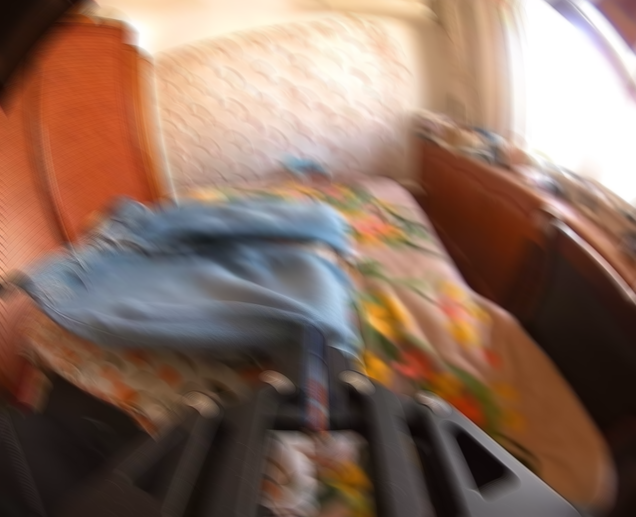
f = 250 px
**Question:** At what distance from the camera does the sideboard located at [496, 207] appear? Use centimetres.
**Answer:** around 97.7 centimetres

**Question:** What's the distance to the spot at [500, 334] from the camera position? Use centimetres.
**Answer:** around 43.5 centimetres

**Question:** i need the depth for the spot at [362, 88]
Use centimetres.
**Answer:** around 157.9 centimetres

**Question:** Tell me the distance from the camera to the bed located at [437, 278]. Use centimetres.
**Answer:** around 66.4 centimetres

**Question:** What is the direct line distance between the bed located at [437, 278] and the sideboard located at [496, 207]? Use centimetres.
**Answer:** around 72.5 centimetres

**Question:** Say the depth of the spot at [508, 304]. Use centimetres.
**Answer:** around 96.8 centimetres

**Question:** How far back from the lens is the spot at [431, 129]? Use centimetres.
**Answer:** around 158.2 centimetres

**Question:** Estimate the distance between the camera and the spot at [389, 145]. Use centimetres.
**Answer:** around 186.1 centimetres

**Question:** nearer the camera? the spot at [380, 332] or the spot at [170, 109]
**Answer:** the spot at [380, 332]

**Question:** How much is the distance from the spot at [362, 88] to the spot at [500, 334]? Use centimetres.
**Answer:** around 199.0 centimetres

